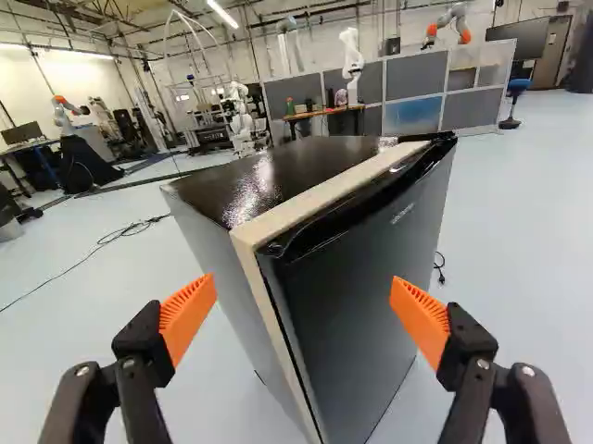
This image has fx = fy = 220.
Which is closer to the camera if you compare the fridge located at column 347, row 305 and point column 527, row 278?
Options: point column 527, row 278 | the fridge located at column 347, row 305
=> the fridge located at column 347, row 305
Which is closer to the camera if you compare point column 117, row 290 and point column 291, row 78?
Options: point column 291, row 78 | point column 117, row 290
=> point column 117, row 290
Which is closer to the camera if you compare point column 152, row 288 and point column 557, row 296?
Options: point column 557, row 296 | point column 152, row 288
=> point column 557, row 296
Which is closer to the camera if you compare point column 445, row 380 and point column 253, row 413?
Options: point column 253, row 413 | point column 445, row 380
=> point column 445, row 380
